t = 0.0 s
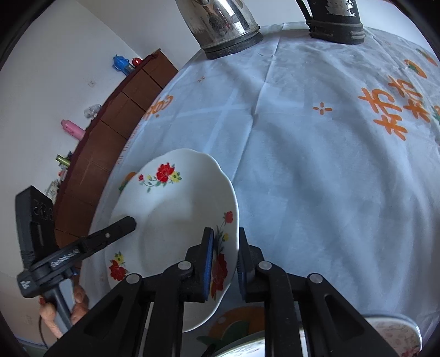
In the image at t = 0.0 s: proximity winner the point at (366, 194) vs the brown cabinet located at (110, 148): point at (366, 194)
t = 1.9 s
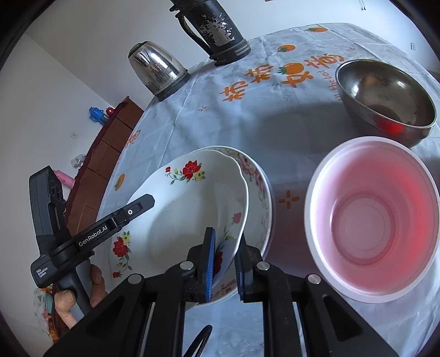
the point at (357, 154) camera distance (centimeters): 9.7
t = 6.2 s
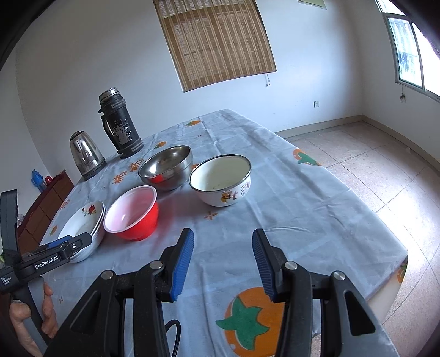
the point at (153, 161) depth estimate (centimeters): 38.7
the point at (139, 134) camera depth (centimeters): 183.3
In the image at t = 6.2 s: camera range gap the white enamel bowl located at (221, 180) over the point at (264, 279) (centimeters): 25.4
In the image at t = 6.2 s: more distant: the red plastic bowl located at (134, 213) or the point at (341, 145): point at (341, 145)
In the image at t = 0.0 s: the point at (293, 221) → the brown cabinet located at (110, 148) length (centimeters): 187.3
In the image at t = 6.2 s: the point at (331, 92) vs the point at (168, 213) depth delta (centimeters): 159.0
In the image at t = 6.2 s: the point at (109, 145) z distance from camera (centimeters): 180.4
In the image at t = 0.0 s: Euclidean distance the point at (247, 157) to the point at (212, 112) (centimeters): 10.0
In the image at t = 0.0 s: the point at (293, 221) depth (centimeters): 11.7
